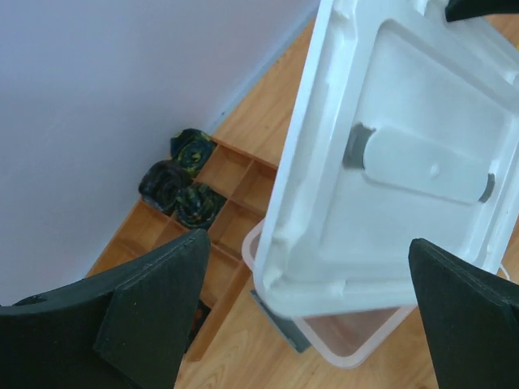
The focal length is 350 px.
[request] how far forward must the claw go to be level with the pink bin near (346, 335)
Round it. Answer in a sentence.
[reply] Along the gripper's pointing direction, the pink bin near (346, 335) lies ahead of the fingertips by 8 cm.
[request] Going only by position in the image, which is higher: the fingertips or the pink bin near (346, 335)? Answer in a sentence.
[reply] The fingertips are higher in the image.
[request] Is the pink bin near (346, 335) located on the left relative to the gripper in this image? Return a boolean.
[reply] False
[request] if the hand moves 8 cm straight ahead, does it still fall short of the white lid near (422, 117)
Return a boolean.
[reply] True
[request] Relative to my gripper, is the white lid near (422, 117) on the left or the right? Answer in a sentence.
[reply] To bring the tool in line with the white lid near (422, 117), nudge it right.
